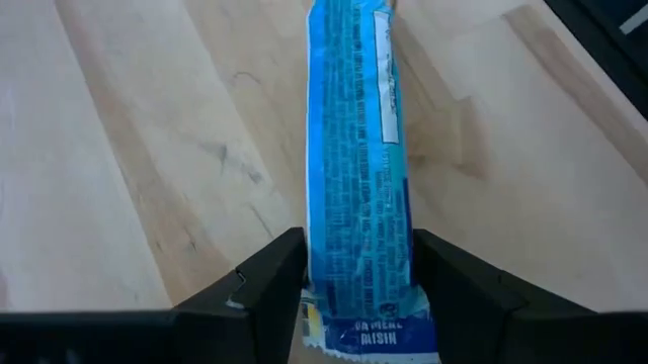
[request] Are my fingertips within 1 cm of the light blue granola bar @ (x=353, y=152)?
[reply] no
